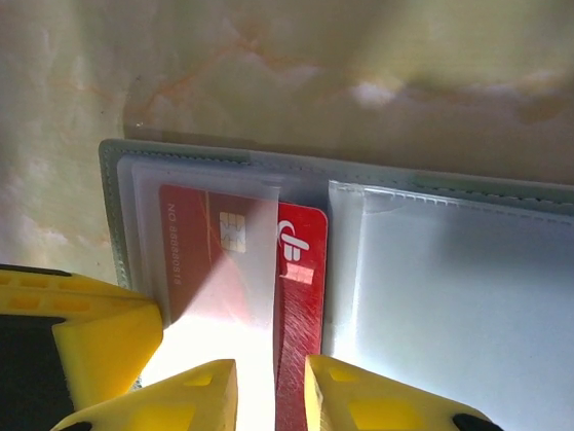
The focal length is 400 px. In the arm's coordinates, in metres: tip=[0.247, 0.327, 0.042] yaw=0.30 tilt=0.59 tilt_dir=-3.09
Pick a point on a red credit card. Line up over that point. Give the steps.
Red credit card: pixel (303, 224)
Spot straight below the gripper: (309, 335)
Offset right in the picture ≈ -0.001 m
Offset up in the picture ≈ 0.032 m
Picture right, in the arm's axes = (cos(yaw), sin(yaw)) = (cos(0.30), sin(0.30)) = (0.955, 0.296)
Picture up, in the arm's axes = (-sin(yaw), cos(yaw)) = (-0.296, 0.955)
Move = offset right · picture right + offset up · picture up = -0.001 · (0.955, 0.296) + 0.032 · (-0.296, 0.955) = (-0.010, 0.030) m
Goal = tip + move = (0.247, 0.327) + (-0.010, 0.030) = (0.237, 0.357) m
Length of the move = √((-0.010)² + 0.030²) = 0.032 m
Lined up to begin with (within 0.02 m)? 0.032 ≥ 0.02, so no
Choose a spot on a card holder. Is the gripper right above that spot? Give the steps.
Card holder: pixel (458, 280)
Spot straight below the gripper: (309, 335)
Offset right in the picture ≈ 0.035 m
Offset up in the picture ≈ 0.025 m
Picture right, in the arm's axes = (cos(yaw), sin(yaw)) = (cos(0.30), sin(0.30)) = (0.955, 0.296)
Picture up, in the arm's axes = (-sin(yaw), cos(yaw)) = (-0.296, 0.955)
Move = offset right · picture right + offset up · picture up = 0.035 · (0.955, 0.296) + 0.025 · (-0.296, 0.955) = (0.026, 0.034) m
Goal = tip + move = (0.247, 0.327) + (0.026, 0.034) = (0.273, 0.361) m
Length of the move = √(0.026² + 0.034²) = 0.043 m
Lined up (within 0.02 m)? 0.043 ≥ 0.02, so no
